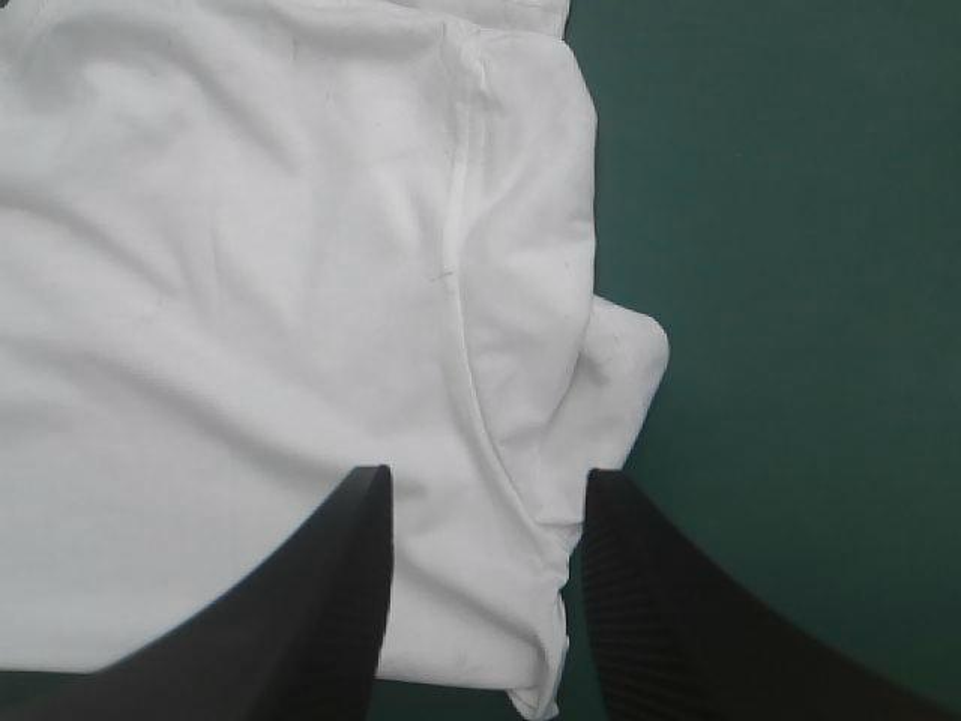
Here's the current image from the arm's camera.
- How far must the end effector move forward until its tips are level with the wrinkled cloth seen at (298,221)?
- 0.227 m
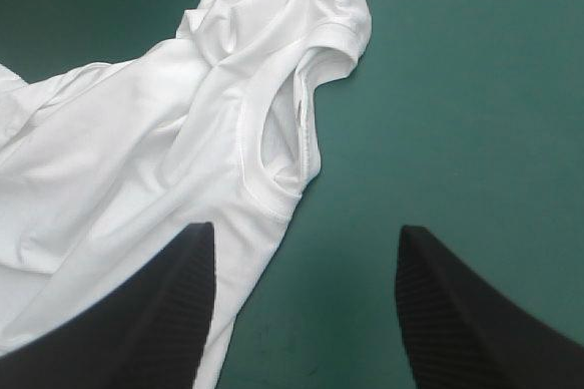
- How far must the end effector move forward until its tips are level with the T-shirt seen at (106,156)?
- 0.268 m
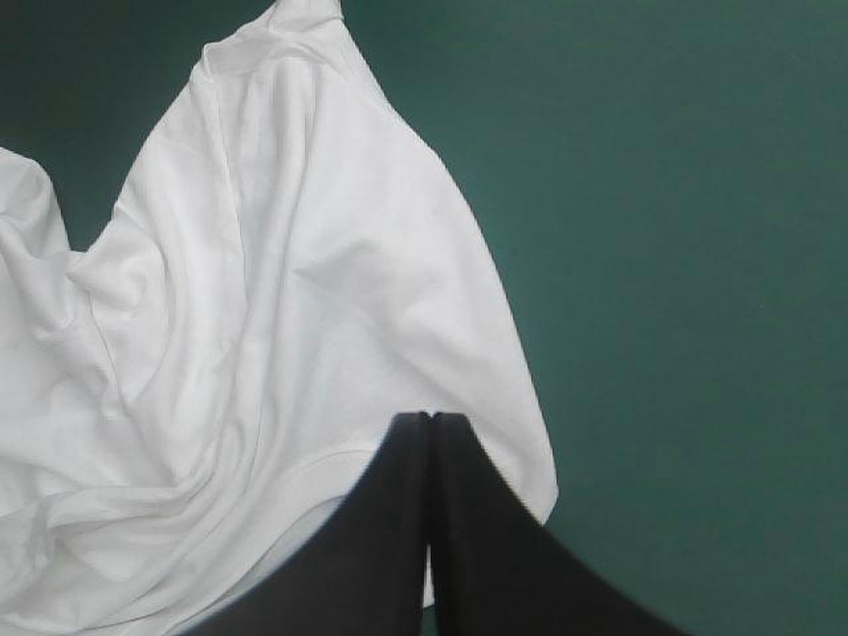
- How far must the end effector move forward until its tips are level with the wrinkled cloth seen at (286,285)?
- 0.226 m
